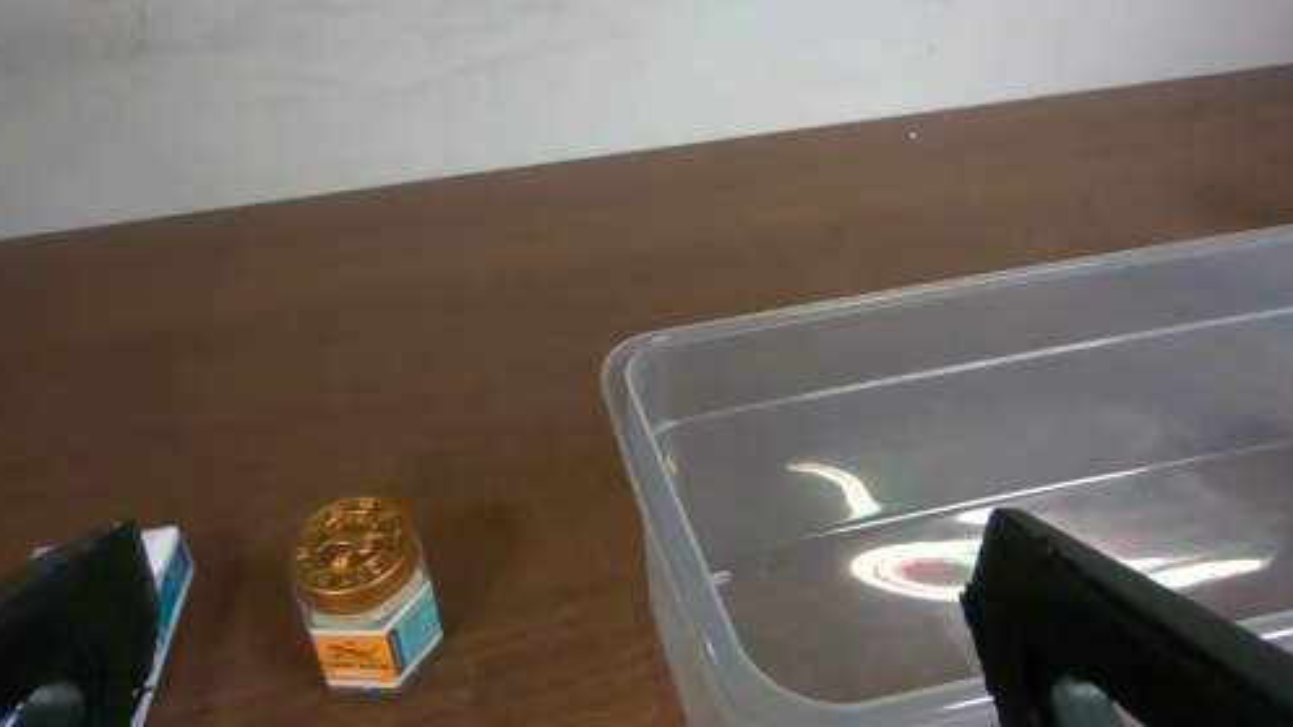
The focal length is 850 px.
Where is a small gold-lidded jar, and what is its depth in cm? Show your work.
Position in the image: (363, 587)
Edge pixels: (303, 610), (427, 579)
Size in pixels = √((427 − 303)² + (610 − 579)²) = 128 px
Actual size ≈ 3.7 cm
Depth = focal length × actual size ÷ size in pixels = 850 × 3.7 ÷ 128 = 24.6 cm
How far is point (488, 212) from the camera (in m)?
0.568
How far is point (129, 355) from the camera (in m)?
0.446
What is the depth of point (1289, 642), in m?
0.164
